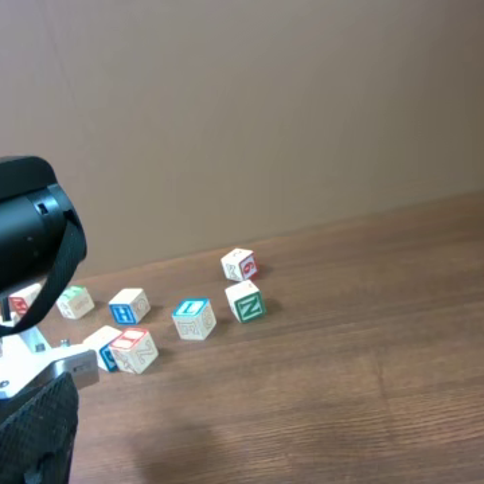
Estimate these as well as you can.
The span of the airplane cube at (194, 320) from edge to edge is 39 mm.
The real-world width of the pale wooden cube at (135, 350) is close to 41 mm.
